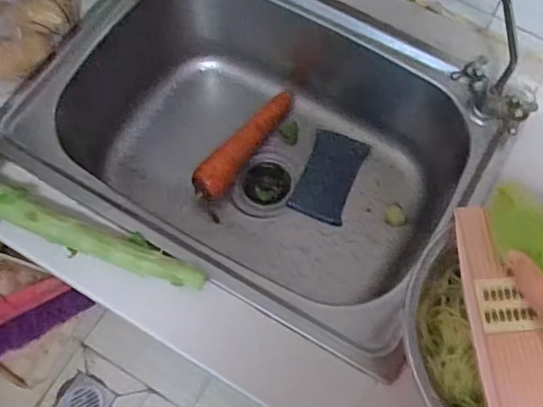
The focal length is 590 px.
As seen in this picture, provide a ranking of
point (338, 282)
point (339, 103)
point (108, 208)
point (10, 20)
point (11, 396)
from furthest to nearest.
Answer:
point (11, 396) > point (339, 103) > point (338, 282) > point (10, 20) > point (108, 208)

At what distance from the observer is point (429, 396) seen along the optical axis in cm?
49.7

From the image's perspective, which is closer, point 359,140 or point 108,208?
point 108,208

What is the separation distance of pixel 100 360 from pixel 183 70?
0.76 m

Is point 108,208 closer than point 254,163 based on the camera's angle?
Yes

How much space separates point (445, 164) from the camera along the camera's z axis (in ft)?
2.81

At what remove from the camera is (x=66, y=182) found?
694 millimetres

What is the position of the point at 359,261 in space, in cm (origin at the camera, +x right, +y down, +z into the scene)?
(12.8, 8.4, 85.1)

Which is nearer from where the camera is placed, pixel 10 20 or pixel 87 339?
pixel 10 20

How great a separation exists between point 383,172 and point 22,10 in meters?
0.54

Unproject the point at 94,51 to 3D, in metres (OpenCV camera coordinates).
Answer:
(-0.253, -0.218, 0.853)

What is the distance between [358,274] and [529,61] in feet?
1.20

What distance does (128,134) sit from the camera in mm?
954

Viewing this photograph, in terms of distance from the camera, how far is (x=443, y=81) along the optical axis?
2.452 feet

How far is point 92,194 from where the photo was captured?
68.1cm

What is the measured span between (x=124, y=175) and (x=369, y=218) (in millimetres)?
387

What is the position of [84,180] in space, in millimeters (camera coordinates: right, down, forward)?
(-217, -27, 689)

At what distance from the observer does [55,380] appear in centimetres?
141.2

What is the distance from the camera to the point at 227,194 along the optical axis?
875 mm

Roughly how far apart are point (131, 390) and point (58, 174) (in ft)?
2.68

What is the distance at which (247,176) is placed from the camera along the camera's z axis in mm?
937

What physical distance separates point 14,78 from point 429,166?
582 millimetres

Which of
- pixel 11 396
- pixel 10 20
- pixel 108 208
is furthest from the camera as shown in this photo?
pixel 11 396
